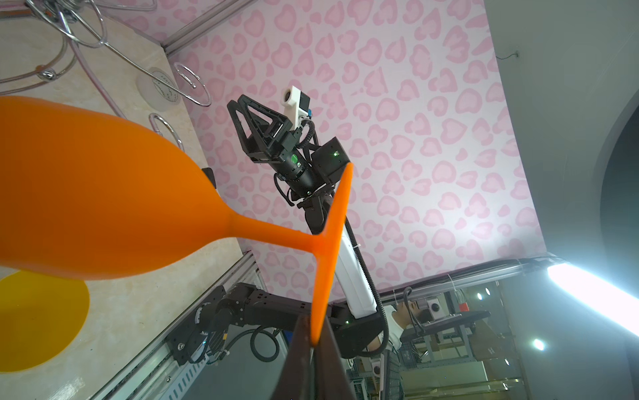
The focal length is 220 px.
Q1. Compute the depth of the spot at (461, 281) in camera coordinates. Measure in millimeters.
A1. approx. 709 millimeters

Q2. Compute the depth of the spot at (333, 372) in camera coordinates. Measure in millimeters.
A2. approx. 63 millimeters

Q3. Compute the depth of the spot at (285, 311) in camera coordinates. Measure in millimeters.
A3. approx. 479 millimeters

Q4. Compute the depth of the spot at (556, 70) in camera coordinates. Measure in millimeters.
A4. approx. 1619 millimeters

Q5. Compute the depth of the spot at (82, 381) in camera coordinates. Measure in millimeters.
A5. approx. 340 millimeters

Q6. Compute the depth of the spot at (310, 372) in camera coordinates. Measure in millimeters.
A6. approx. 69 millimeters

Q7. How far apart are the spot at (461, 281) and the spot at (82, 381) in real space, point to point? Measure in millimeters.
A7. approx. 906 millimeters

